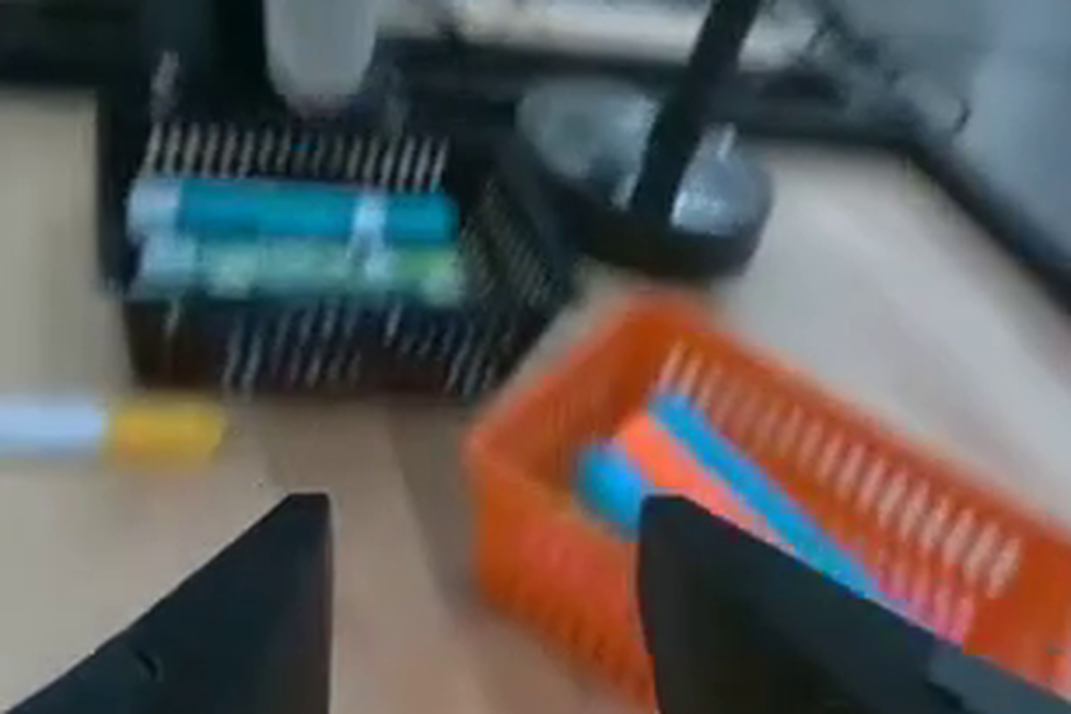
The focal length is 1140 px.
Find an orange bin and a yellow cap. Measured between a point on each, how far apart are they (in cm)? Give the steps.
Orange bin: pixel (992, 575), depth ≈ 32.7 cm
Yellow cap: pixel (159, 432), depth ≈ 35.1 cm
Difference in the image plane ≈ 24.9 cm
Depth difference = 35.1 − 32.7 = 2.4 cm
Total distance = √(difference in the image plane² + depth difference²) = √(24.9² + 2.4²) = 25.0 cm
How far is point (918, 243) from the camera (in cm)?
56.4
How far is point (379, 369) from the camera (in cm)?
37.7
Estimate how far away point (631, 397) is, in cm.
37.4
